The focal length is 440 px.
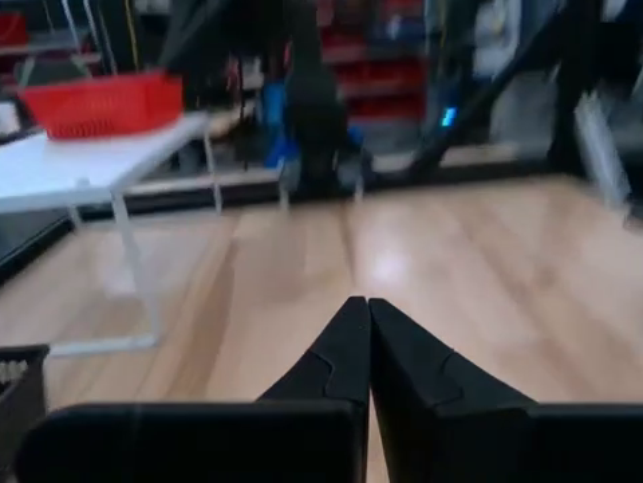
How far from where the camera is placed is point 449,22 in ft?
10.79

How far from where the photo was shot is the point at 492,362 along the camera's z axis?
297 millimetres

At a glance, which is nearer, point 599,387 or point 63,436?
point 63,436

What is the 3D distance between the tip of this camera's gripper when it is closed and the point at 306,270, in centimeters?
34.2

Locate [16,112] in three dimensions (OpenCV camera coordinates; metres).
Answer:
(-1.496, -0.635, 2.140)

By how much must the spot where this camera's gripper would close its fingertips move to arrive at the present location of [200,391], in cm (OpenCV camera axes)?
(-9.7, 8.4, 19.3)

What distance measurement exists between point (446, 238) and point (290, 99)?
0.903 feet

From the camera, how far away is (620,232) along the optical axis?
0.46 m

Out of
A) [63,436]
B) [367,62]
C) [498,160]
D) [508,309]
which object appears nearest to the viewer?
[63,436]

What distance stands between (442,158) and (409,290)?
1.052 ft

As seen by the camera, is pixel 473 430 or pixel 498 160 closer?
pixel 473 430

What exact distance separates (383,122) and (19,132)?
2.46 meters

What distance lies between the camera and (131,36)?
11.362ft

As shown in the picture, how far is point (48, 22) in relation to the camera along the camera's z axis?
3499 mm

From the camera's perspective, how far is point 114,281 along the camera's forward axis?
47.2 centimetres

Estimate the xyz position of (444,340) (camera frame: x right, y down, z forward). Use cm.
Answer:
(9.3, 7.4, 32.5)

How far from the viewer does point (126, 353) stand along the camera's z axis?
35.1 cm

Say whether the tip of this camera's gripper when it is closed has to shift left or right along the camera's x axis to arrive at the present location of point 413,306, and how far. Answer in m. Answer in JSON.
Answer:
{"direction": "right", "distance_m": 0.066}

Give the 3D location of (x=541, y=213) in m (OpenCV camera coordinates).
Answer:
(0.268, -0.033, 0.521)

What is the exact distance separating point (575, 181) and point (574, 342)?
390 mm

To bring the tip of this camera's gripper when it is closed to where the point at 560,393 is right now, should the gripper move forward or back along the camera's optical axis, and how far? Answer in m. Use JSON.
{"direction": "forward", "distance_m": 0.157}

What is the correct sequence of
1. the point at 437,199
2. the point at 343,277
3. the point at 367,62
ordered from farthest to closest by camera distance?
1. the point at 367,62
2. the point at 437,199
3. the point at 343,277

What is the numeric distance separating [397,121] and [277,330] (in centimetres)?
339.4

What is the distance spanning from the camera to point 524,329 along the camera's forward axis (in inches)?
12.80

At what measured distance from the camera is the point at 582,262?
40.9 cm

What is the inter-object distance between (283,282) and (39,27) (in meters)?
4.19

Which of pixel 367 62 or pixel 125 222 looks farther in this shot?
pixel 367 62
